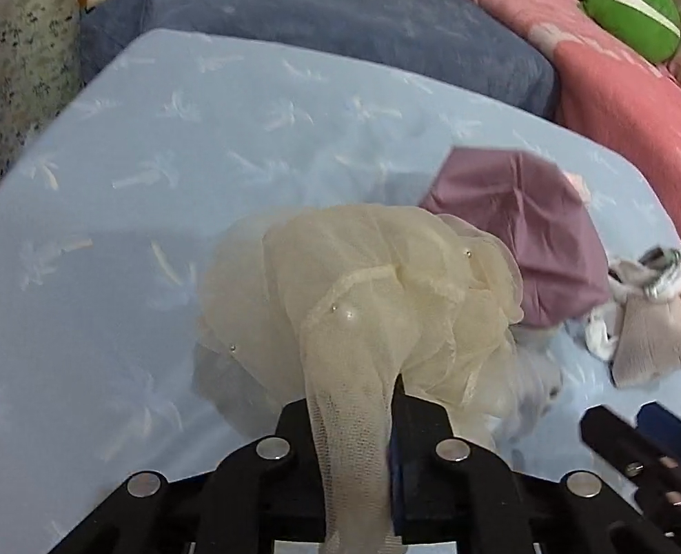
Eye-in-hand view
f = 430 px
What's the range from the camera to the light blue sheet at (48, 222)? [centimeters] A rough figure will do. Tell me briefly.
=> It's 22 centimetres away.
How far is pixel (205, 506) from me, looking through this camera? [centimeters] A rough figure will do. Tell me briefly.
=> It's roughly 6 centimetres from the lens.
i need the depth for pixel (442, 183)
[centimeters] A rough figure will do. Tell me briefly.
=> About 21 centimetres from the camera.
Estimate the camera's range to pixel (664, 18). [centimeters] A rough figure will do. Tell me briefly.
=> 80 centimetres from the camera.
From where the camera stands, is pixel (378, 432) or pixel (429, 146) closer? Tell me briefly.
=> Pixel (378, 432).
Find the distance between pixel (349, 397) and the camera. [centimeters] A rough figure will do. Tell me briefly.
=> It's about 9 centimetres away.
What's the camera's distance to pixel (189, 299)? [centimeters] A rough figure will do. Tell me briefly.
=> 22 centimetres or so.
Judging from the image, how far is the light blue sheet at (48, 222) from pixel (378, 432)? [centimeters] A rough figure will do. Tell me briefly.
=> 25 centimetres or so.
